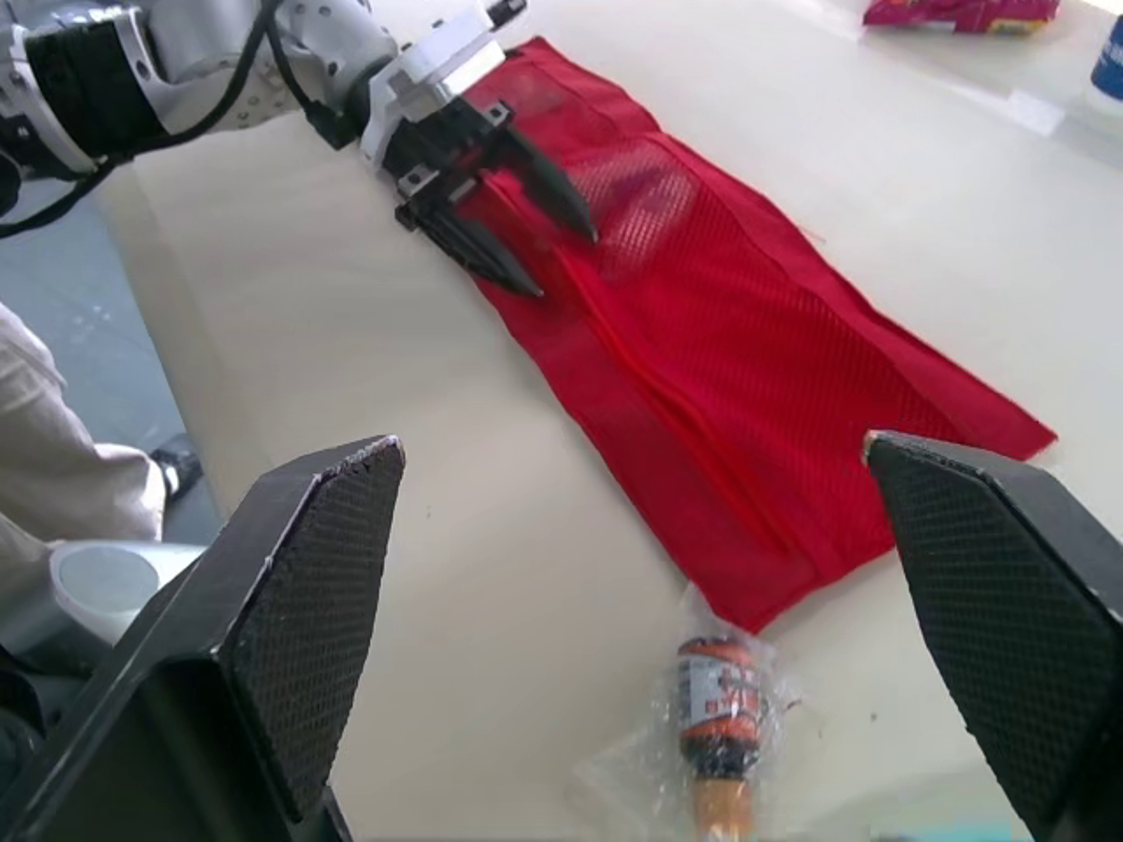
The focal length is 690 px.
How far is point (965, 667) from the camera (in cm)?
7.8
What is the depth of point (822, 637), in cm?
26.6
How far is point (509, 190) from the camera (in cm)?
40.8
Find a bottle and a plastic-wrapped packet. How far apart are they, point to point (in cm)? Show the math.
Bottle: at (720, 685), depth ≈ 25.2 cm
Plastic-wrapped packet: at (685, 776), depth ≈ 24.0 cm
Offset in the image plane ≈ 3.2 cm
Depth offset = 25.2 - 24.0 = 1.2 cm
Distance = √(offset in the image plane² + depth offset²) = √(3.2² + 1.2²) = 3.4 cm
